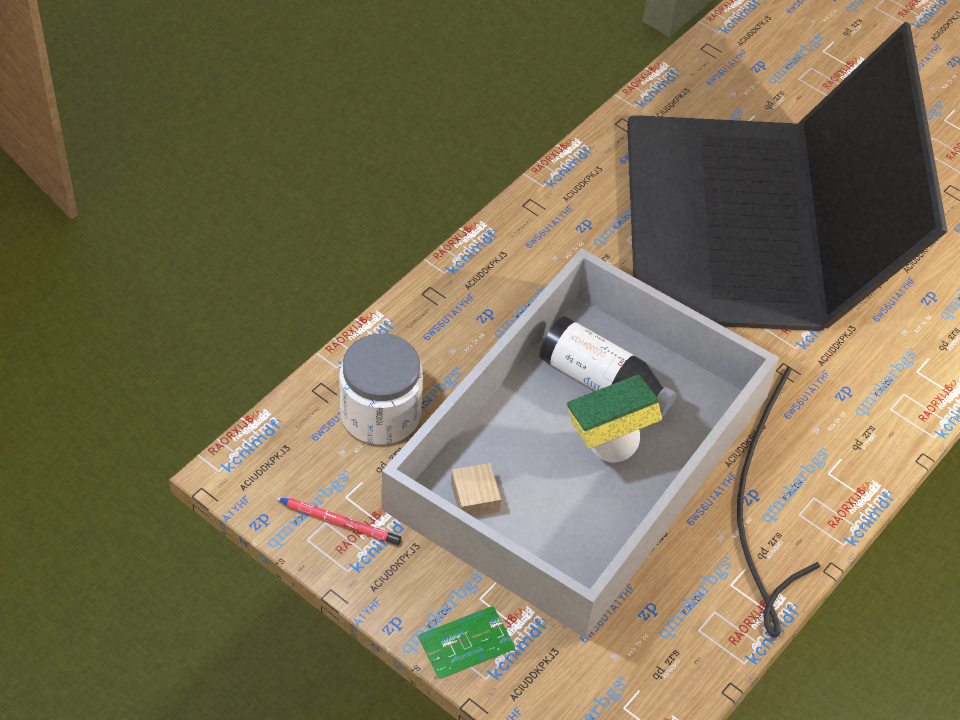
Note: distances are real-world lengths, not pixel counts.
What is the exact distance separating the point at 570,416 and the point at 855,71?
2.018 ft

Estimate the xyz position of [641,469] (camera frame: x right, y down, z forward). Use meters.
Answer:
(0.176, 0.119, 1.966)

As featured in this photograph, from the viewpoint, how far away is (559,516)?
1.924 m

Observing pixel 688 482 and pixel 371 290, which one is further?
pixel 371 290

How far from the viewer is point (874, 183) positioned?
6.862 feet

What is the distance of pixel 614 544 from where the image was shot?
190.7cm

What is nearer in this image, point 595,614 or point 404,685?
point 595,614

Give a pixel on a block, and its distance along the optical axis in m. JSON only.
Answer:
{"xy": [476, 490], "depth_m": 1.909}

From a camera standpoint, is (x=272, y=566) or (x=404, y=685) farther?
(x=404, y=685)

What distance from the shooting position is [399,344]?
6.352ft

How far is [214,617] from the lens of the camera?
2.588 m

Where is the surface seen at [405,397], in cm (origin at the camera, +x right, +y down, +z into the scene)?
(-7.9, 4.0, 191.6)

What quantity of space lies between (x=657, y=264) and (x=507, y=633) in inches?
20.56

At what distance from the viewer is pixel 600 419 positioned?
188.7 cm

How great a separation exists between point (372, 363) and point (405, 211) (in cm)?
118.3

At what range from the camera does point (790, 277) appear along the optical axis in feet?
6.990

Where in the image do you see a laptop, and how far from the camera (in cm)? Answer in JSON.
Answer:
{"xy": [789, 200], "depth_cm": 220.3}

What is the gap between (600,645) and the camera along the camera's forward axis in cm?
183.7

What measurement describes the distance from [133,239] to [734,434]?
4.483 feet
